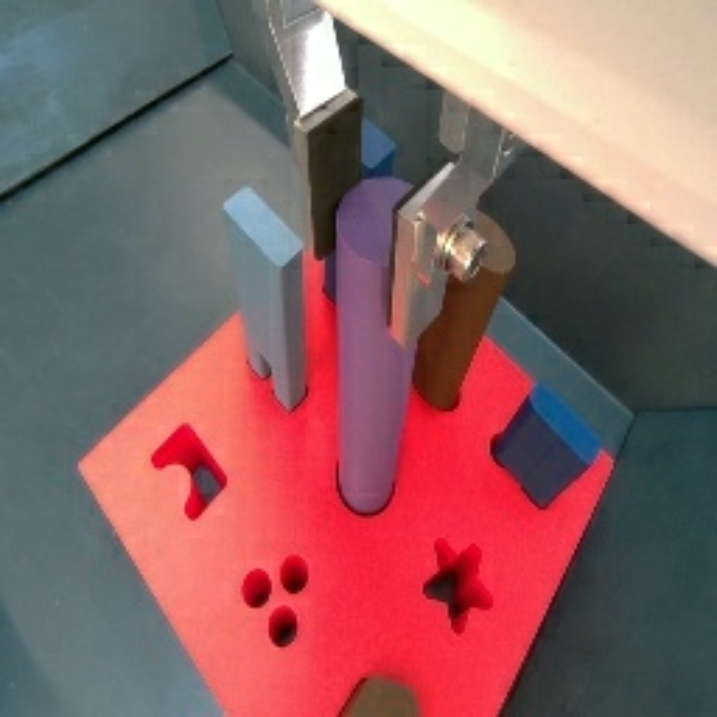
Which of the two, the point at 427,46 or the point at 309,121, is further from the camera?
the point at 309,121

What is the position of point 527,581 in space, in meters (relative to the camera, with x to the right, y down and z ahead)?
(0.098, 0.092, 0.240)

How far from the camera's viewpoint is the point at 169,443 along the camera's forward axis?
0.262 m

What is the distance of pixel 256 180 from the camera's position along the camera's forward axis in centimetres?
42.4

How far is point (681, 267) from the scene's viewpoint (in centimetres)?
28.3

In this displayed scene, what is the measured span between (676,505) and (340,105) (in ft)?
0.938

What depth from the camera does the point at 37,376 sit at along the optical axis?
0.323 m

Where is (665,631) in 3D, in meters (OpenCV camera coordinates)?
(0.169, 0.111, 0.233)

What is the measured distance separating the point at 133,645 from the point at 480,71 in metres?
0.290

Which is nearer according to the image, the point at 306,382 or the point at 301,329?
the point at 301,329

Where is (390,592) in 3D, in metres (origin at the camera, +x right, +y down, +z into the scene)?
(0.022, 0.094, 0.233)

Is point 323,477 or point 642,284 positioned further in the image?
point 642,284

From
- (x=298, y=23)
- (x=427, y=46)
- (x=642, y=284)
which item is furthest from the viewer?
(x=642, y=284)

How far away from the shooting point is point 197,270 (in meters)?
0.374

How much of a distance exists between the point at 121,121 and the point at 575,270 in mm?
437

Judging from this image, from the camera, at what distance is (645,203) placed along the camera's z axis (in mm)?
61

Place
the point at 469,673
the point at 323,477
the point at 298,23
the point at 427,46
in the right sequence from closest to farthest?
1. the point at 427,46
2. the point at 298,23
3. the point at 469,673
4. the point at 323,477

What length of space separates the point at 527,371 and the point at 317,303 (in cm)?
17.9

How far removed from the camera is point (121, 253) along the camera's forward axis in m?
0.376

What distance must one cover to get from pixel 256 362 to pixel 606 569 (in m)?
0.240

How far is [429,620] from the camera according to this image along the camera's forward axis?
228 mm

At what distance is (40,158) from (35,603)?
0.988 ft

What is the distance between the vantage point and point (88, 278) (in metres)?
0.362
